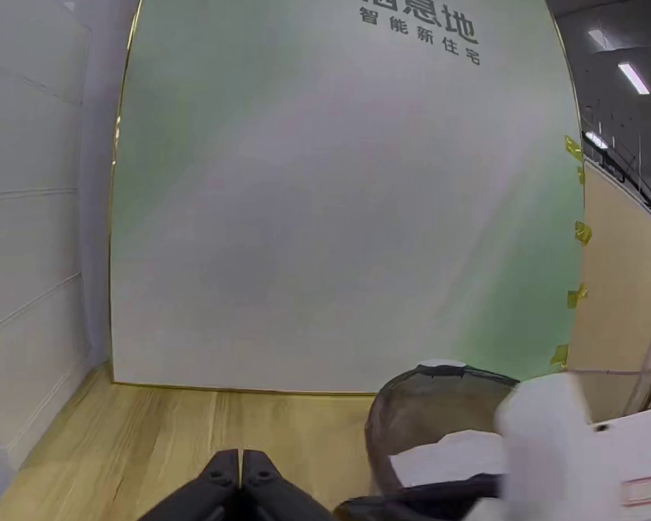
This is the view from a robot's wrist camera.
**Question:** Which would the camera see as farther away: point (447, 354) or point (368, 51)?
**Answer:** point (447, 354)

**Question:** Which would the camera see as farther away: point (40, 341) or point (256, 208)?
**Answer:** point (256, 208)

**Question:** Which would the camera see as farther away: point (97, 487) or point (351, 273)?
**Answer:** point (351, 273)

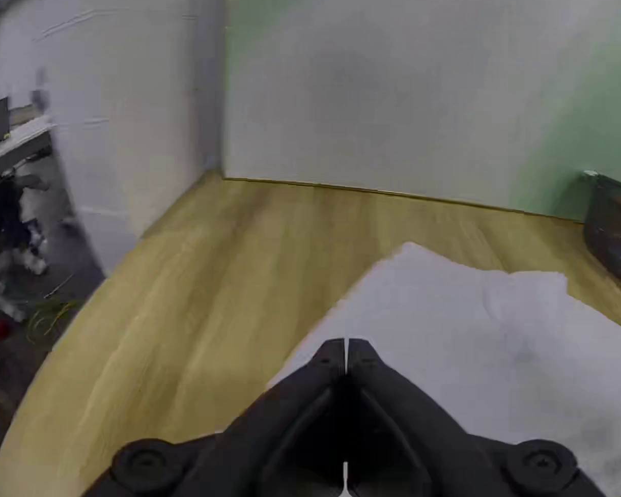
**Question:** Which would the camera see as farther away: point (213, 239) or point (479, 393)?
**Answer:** point (213, 239)

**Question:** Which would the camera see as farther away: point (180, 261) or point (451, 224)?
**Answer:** point (451, 224)

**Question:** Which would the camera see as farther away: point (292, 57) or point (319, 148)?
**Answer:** point (319, 148)

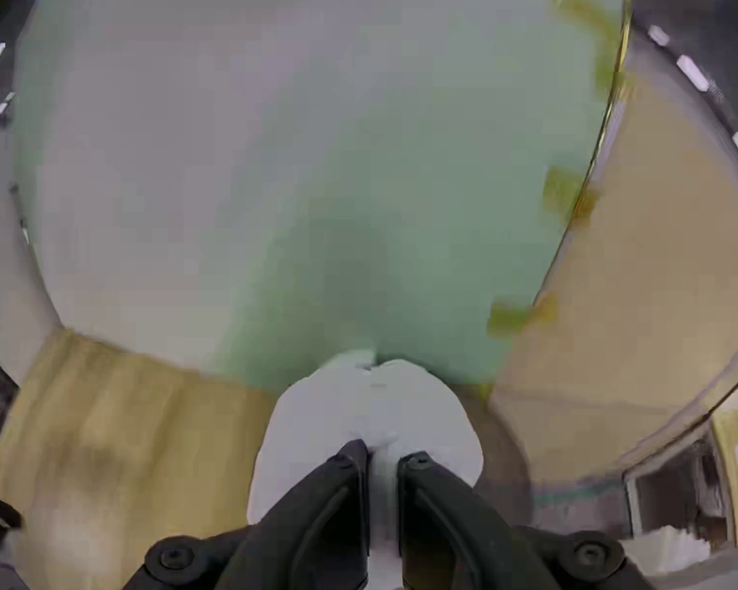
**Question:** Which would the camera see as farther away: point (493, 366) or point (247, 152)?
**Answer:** point (493, 366)

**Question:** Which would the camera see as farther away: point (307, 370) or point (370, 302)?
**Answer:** point (307, 370)

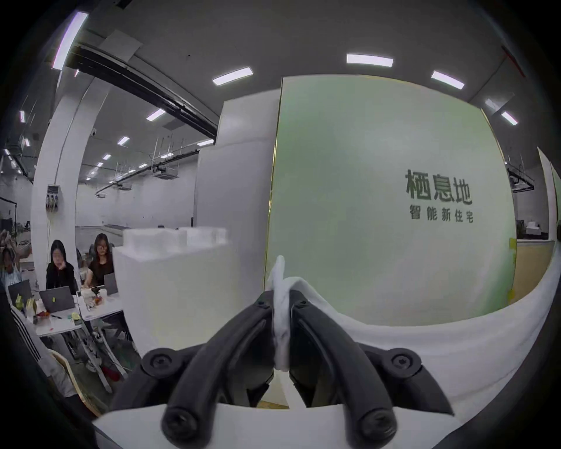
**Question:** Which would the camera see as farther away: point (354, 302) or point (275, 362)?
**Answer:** point (354, 302)

